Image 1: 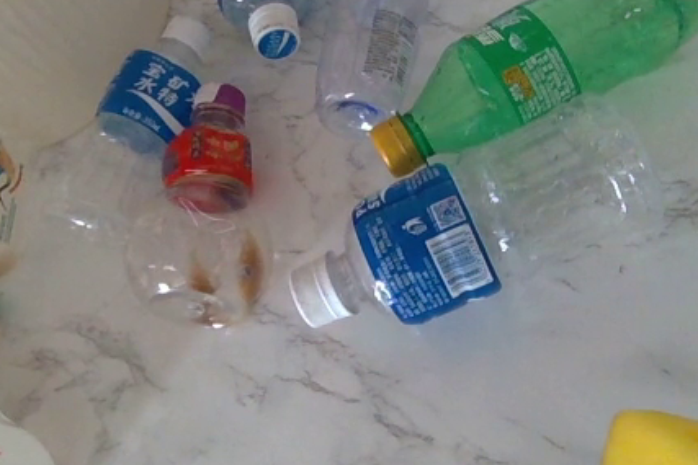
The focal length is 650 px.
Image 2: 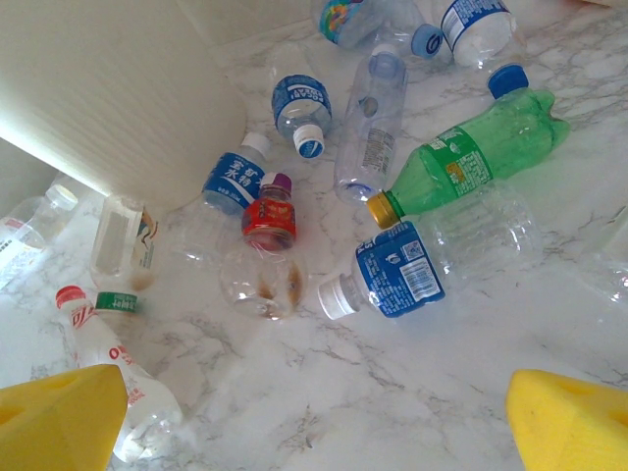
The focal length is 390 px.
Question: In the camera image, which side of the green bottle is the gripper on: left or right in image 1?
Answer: left

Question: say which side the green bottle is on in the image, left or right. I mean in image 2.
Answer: right

